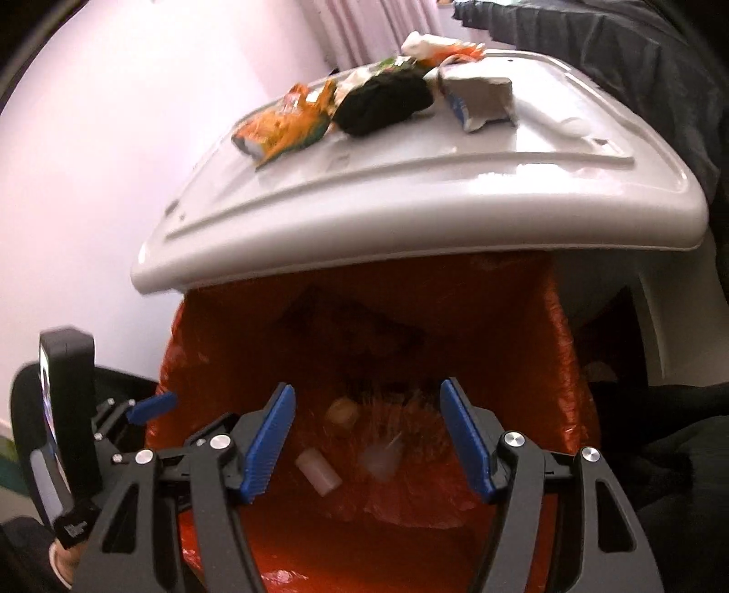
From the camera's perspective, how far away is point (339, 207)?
16.5 centimetres

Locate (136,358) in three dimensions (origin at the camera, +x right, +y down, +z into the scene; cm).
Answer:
(-53.2, 9.7, 48.0)

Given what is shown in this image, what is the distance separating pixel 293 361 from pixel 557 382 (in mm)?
341

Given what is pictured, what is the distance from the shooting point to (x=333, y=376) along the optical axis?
17.71 inches

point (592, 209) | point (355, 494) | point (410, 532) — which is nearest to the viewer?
point (592, 209)

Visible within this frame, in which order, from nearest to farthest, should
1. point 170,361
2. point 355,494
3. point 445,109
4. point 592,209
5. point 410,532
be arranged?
point 592,209, point 445,109, point 170,361, point 410,532, point 355,494

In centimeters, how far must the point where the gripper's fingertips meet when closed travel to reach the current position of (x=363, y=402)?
33.0

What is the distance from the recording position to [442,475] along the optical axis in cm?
35.8

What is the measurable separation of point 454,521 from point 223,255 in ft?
1.445

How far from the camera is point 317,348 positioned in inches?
14.21

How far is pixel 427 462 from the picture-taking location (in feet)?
1.234

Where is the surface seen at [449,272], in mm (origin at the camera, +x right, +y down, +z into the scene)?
(56, -31, 187)

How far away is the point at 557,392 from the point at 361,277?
15.7 cm

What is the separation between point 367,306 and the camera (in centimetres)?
24.8

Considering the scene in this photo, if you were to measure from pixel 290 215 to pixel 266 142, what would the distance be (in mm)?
143

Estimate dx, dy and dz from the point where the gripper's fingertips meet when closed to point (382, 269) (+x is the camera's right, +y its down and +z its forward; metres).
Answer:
(0.009, -0.070, 0.071)

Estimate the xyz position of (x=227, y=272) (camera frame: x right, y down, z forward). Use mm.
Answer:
(-111, -35, 200)

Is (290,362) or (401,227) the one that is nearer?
(401,227)

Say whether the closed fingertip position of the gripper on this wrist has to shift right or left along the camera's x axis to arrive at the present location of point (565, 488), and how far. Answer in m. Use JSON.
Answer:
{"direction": "right", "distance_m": 0.059}

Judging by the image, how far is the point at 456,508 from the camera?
32.7cm

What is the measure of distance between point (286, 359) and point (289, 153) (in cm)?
27.0

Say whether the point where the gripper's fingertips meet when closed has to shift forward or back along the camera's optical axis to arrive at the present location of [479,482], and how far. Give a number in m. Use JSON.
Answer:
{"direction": "back", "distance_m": 0.064}

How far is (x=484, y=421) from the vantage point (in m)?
0.085

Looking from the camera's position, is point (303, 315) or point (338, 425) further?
point (338, 425)

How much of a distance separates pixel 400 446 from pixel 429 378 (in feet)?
0.381

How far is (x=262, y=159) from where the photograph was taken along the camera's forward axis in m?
0.262

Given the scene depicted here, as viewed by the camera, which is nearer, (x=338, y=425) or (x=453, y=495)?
(x=453, y=495)
